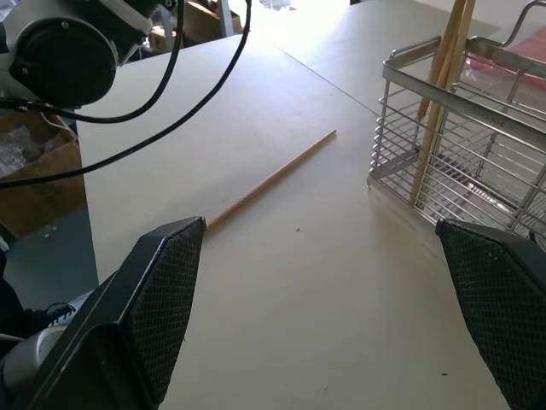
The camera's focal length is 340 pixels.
depth reading for the spot at x=52, y=74: 23.2 centimetres
the spot at x=260, y=64 depth (from camera): 62.9 centimetres
the spot at x=229, y=184 depth value: 40.1 centimetres
farther from lens, the spot at x=397, y=60 or the spot at x=392, y=247: the spot at x=392, y=247
distance from camera to the spot at x=167, y=302: 7.2 centimetres
the spot at x=525, y=381 distance from lens: 6.5 centimetres
